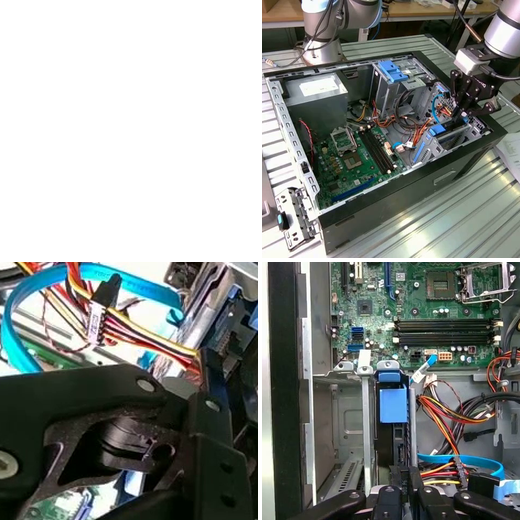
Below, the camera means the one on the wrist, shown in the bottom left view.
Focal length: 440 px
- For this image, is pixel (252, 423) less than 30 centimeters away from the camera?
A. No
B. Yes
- B. Yes
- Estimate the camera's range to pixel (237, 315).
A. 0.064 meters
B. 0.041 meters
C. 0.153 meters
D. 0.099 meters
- C. 0.153 meters
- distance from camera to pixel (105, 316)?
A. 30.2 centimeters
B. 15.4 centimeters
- B. 15.4 centimeters
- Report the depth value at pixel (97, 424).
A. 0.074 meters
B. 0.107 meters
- B. 0.107 meters
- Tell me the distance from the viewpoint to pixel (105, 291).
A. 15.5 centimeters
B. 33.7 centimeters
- A. 15.5 centimeters
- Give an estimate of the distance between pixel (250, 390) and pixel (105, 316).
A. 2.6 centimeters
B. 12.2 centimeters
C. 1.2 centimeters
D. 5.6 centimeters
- D. 5.6 centimeters
